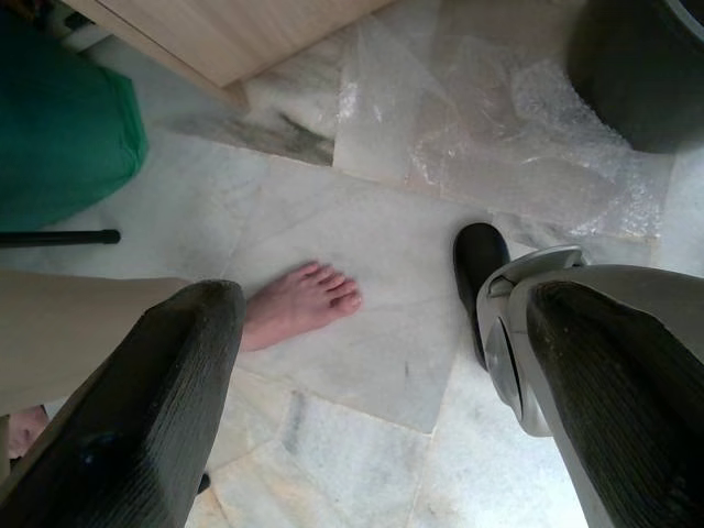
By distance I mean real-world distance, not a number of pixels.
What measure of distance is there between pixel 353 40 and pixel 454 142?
0.663 ft

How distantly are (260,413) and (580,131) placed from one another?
0.597 metres

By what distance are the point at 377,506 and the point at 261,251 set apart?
1.343ft

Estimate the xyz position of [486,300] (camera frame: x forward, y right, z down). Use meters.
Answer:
(0.482, 0.143, 0.044)

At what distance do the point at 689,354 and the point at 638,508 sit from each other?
0.94 inches

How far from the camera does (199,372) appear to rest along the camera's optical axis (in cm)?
7.4

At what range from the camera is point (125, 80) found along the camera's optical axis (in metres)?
0.715

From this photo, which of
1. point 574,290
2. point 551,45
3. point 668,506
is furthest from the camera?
point 551,45

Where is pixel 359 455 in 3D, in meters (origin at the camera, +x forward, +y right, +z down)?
(0.639, 0.005, 0.283)

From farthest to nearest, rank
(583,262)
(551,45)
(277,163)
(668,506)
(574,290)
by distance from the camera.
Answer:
(277,163), (551,45), (583,262), (574,290), (668,506)

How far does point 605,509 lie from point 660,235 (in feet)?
1.980

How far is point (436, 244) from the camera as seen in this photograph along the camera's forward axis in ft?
2.020

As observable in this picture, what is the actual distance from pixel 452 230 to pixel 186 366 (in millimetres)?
570

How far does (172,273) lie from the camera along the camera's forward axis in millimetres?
714

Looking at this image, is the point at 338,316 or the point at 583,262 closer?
the point at 583,262

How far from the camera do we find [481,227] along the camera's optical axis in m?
0.587

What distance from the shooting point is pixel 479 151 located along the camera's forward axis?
1.957 ft

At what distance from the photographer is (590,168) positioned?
1.874 feet

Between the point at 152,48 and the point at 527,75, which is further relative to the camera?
the point at 527,75

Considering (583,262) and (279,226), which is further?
(279,226)

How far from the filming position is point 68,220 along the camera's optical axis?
0.784 metres

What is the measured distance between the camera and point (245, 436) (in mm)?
675

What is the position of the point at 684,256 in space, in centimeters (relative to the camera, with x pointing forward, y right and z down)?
(55.7, 41.6, -0.4)
